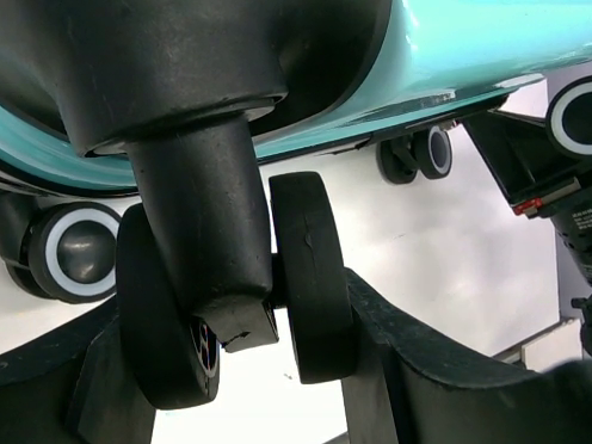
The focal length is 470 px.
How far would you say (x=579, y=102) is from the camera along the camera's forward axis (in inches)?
12.53

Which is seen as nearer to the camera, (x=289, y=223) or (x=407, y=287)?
(x=289, y=223)

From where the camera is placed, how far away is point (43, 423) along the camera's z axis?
6.3cm

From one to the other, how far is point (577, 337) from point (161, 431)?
69.1 cm

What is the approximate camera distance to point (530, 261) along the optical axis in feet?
2.181

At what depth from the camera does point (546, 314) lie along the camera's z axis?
27.30 inches

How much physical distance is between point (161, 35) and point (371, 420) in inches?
3.14

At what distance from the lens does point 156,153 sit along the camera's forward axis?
80 millimetres

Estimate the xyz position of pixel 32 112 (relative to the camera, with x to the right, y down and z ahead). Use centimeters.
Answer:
(-6.0, -2.5, 10.2)

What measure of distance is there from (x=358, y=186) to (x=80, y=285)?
0.275 m

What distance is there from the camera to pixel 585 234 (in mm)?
390

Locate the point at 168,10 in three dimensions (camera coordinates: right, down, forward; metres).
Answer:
(-0.020, -0.033, 0.071)

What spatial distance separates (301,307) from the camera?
0.098 m

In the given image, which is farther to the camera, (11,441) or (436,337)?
(436,337)

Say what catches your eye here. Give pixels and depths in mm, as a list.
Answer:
- twin wheel [244, 289]: 86 mm

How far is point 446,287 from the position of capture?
532 millimetres

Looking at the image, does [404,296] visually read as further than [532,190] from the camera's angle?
Yes

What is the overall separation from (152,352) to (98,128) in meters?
0.046
